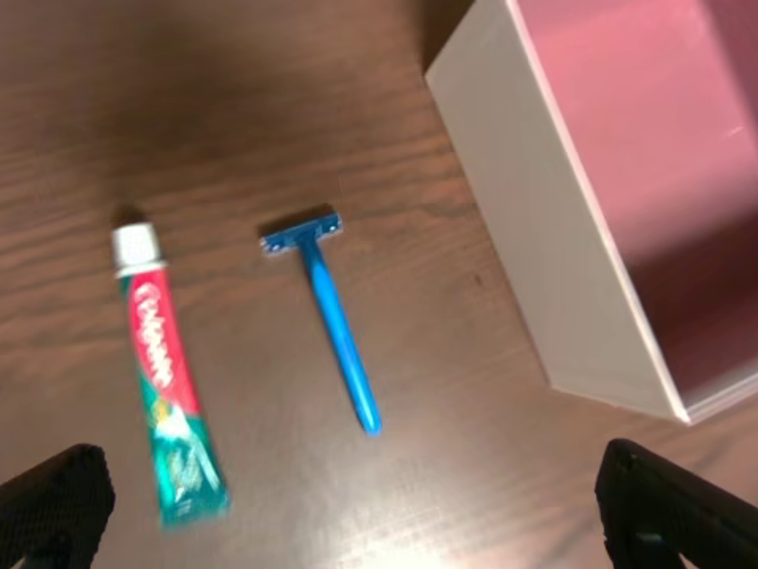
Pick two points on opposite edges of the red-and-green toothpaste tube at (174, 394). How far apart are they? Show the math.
Physical size ≈ 14.2 cm
Edge pixels: (144, 223), (196, 519)
Apparent size = √((196 - 144)² + (519 - 223)²) = 301 px
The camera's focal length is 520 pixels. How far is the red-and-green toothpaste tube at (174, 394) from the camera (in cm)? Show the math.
Depth = focal length · physical size / apparent size = 520 · 14.2 / 301 = 24.5 cm
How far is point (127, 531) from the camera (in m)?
0.248
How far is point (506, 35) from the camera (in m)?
0.201
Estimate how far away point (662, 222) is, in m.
0.297
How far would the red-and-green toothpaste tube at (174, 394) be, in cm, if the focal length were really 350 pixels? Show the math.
Depth = focal length · physical size / apparent size = 350 · 14.2 / 301 = 16.5 cm
